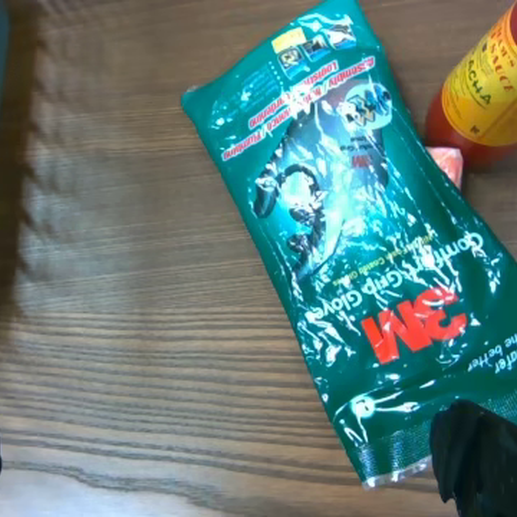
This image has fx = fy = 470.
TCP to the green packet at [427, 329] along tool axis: 0.16 m
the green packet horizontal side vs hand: right
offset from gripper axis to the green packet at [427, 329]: 0.12 m right / 0.08 m down
